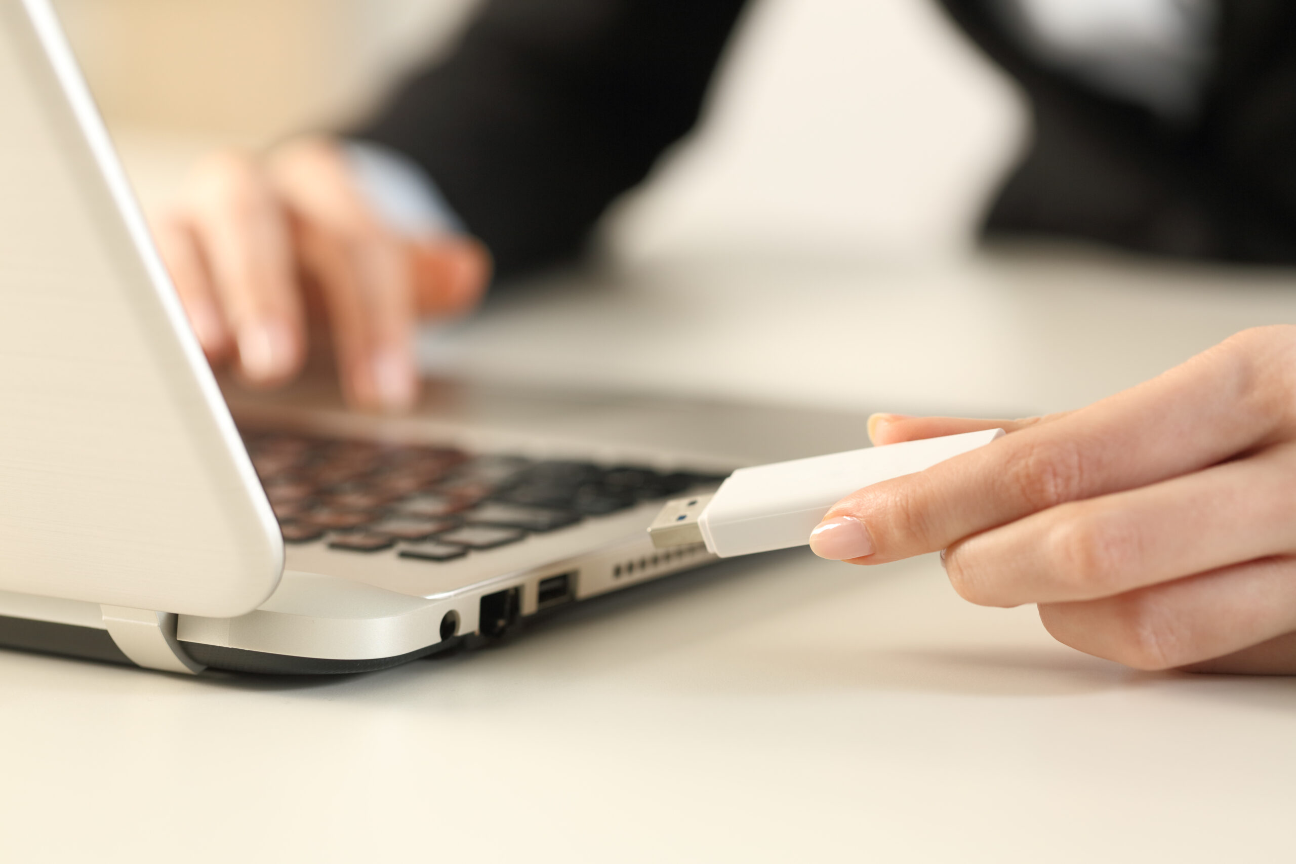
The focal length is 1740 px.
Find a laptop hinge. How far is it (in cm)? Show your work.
Position in the image: (148, 639)
Edge pixels: (100, 606), (200, 671)
Size in the image = sqrt((200 - 100)^2 + (671 - 606)^2) = 119 px
Physical size ≈ 2.7 cm
Depth = focal length * physical size / size in the image = 1740 * 2.7 / 119 = 39.5 cm
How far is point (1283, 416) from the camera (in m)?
0.39
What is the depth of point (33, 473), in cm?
36.9
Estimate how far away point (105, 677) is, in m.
0.41
